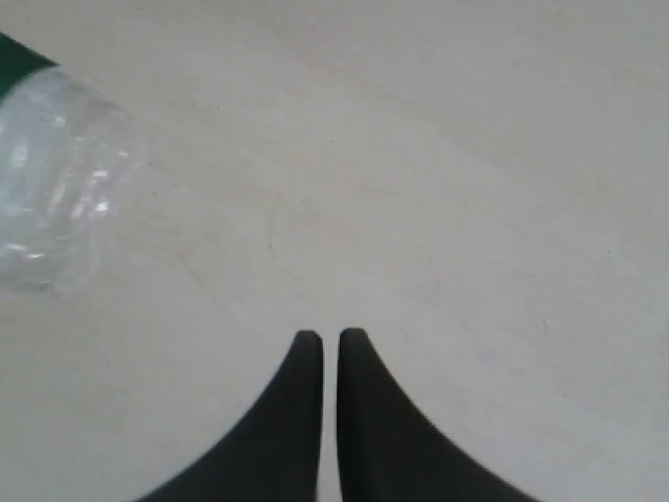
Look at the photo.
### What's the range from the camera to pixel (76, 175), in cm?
29.4 cm.

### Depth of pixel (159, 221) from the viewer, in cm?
I'd say 29.3 cm.

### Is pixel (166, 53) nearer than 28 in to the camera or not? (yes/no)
yes

